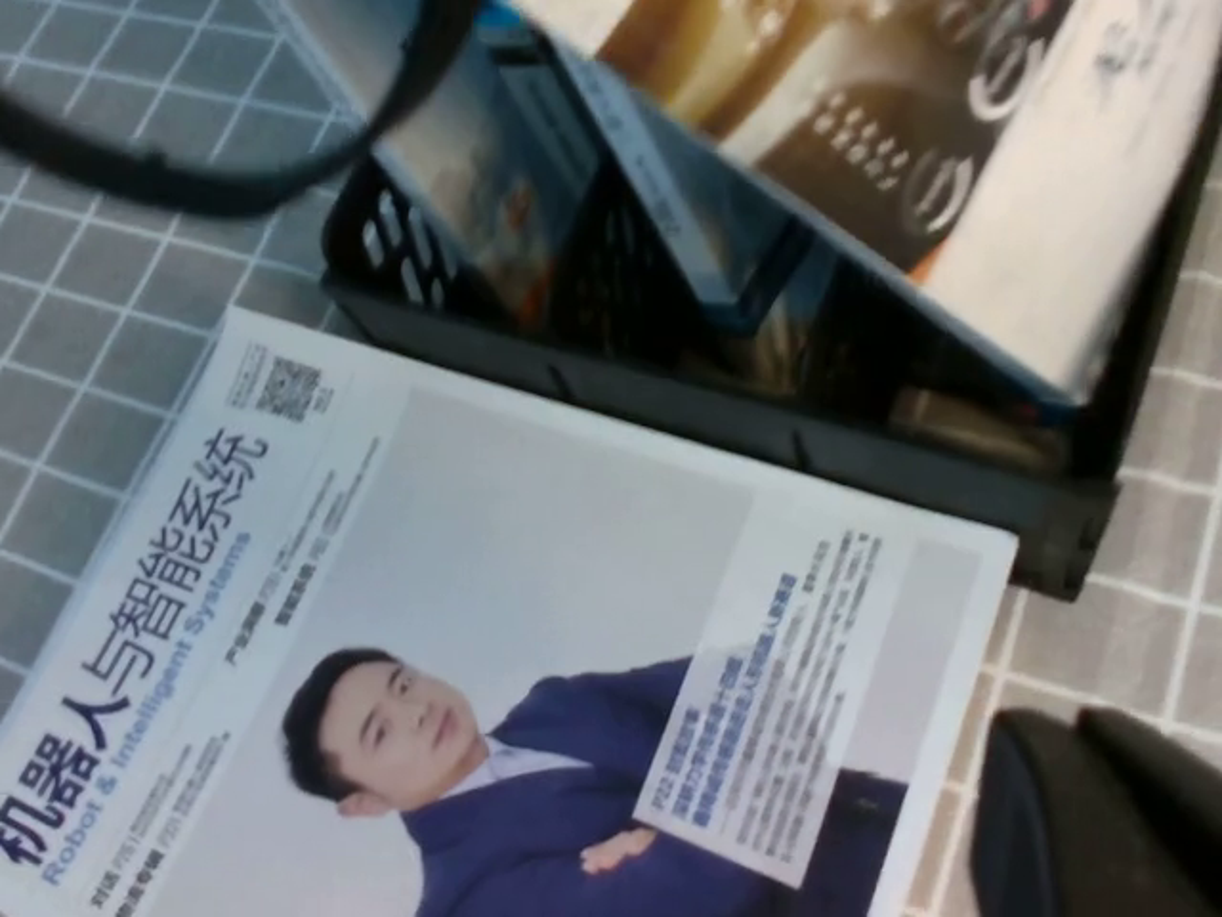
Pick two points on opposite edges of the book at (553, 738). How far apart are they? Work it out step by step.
Physical span ≈ 29.5 cm
Edge pixels: (73, 597), (920, 846)
Span in pixels = √((920 − 73)² + (846 − 597)²) = 883 px
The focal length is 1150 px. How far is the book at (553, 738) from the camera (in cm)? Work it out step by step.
Depth = focal length × physical span / span in pixels = 1150 × 29.5 / 883 = 38.4 cm
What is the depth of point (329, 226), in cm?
37.6
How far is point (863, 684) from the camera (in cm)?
33.5
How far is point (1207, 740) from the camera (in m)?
0.349
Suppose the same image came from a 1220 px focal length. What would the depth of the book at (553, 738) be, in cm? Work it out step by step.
Depth = focal length × physical span / span in pixels = 1220 × 29.5 / 883 = 40.8 cm
